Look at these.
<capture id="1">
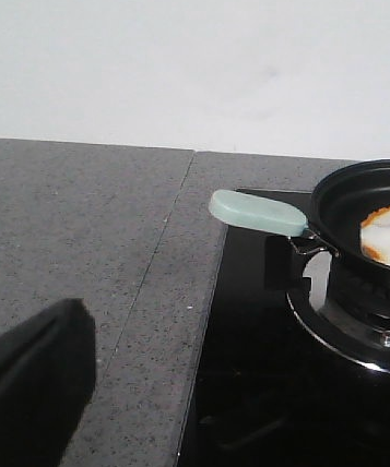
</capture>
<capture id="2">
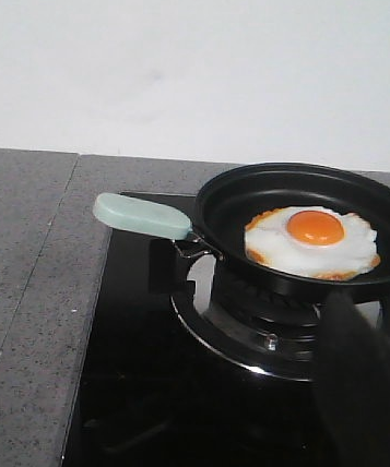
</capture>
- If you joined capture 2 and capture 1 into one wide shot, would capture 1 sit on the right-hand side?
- No
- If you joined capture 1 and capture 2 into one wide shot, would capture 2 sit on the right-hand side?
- Yes
